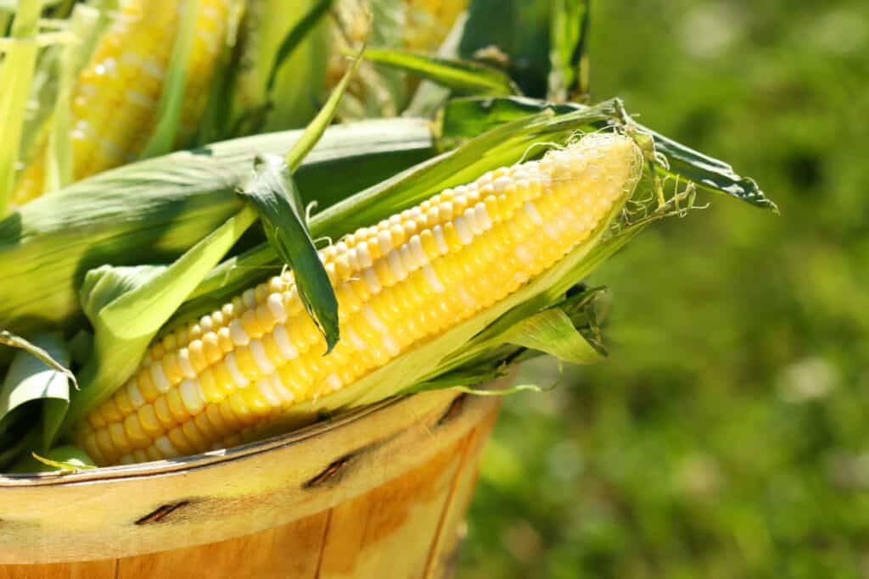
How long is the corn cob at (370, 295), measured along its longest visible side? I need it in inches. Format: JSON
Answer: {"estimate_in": 6.9}
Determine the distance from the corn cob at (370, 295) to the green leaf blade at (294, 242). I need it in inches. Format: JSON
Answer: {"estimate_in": 1.1}
